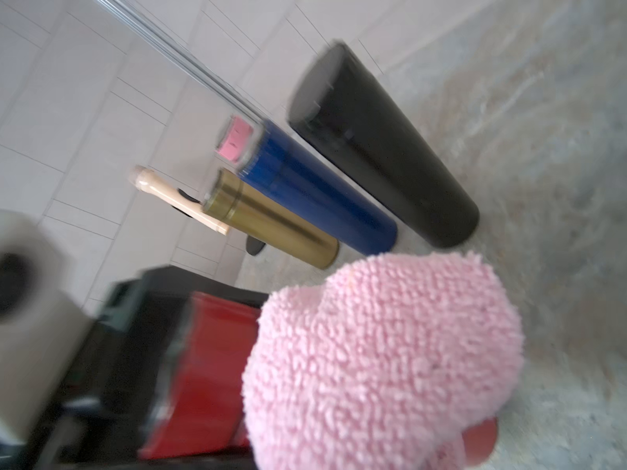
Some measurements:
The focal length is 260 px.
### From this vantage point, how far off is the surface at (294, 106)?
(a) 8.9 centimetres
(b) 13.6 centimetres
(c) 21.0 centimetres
c

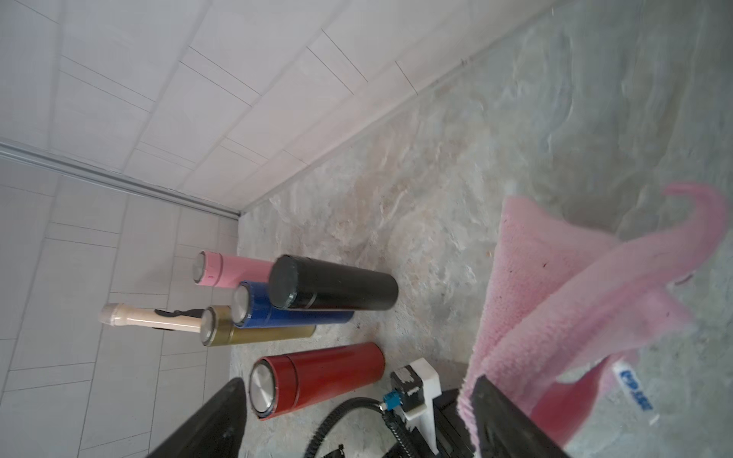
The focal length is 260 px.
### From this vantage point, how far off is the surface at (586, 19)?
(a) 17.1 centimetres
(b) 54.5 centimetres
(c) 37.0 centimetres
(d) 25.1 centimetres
c

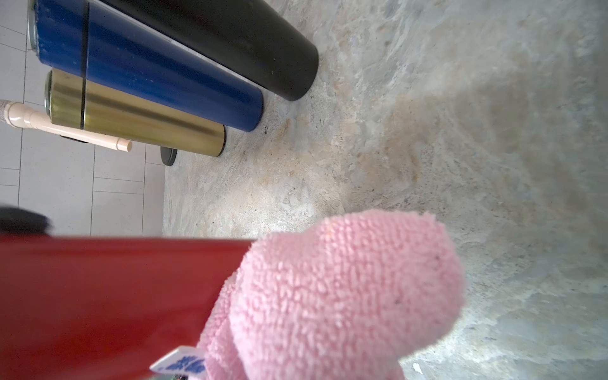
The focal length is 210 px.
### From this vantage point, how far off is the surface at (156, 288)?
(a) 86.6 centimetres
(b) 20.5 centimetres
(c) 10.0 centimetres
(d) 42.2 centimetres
c

